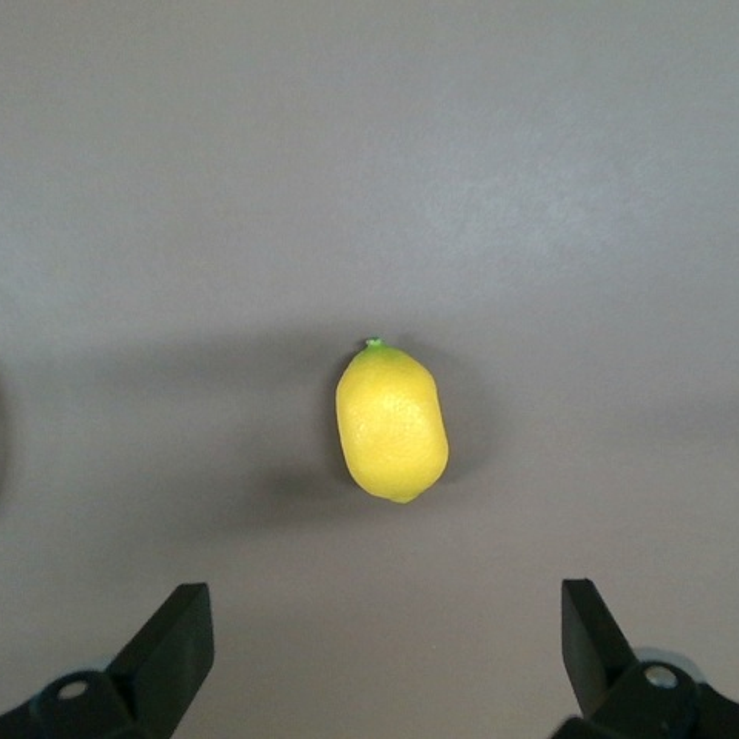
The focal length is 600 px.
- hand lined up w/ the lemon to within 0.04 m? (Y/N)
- Y
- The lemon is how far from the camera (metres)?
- 0.308 m
